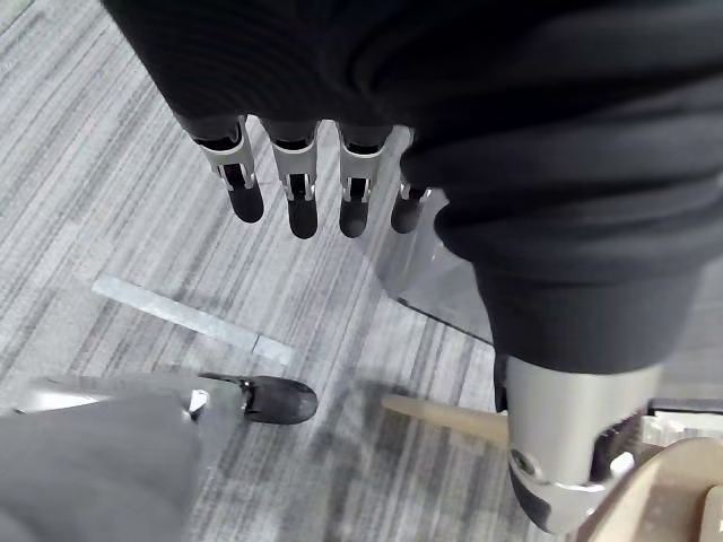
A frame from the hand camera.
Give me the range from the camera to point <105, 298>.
50.0 centimeters
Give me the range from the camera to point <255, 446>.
50.8 centimeters
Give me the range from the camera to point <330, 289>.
59.2 centimeters
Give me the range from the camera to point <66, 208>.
51.4 centimeters
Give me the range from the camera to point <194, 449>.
20.5 centimeters
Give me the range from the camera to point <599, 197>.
4.8 centimeters
